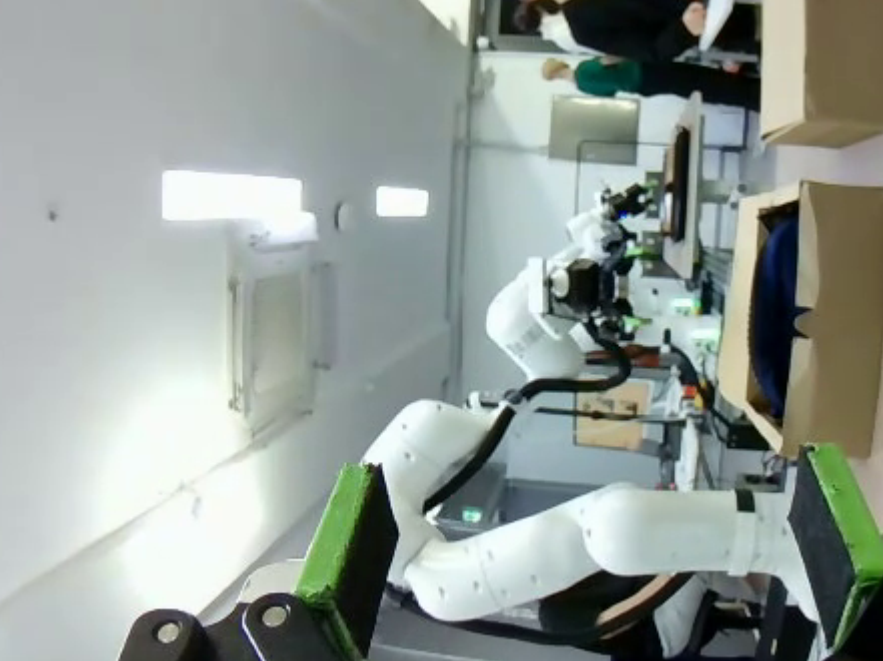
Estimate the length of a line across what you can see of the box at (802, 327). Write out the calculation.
Physical size ~ 23.7 cm
Endpoints: (791, 456), (816, 182)
Size in pixels = sqrt((816 - 791)**2 + (456 - 182)**2) = 275 px
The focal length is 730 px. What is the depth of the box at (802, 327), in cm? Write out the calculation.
Depth = focal length * physical size / size in pixels = 730 * 23.7 / 275 = 62.9 cm
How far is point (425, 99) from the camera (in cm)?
474.1
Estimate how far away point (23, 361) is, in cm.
149.8
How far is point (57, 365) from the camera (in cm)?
162.9
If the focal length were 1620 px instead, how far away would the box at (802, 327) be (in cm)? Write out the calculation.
Depth = focal length * physical size / size in pixels = 1620 * 23.7 / 275 = 139.6 cm
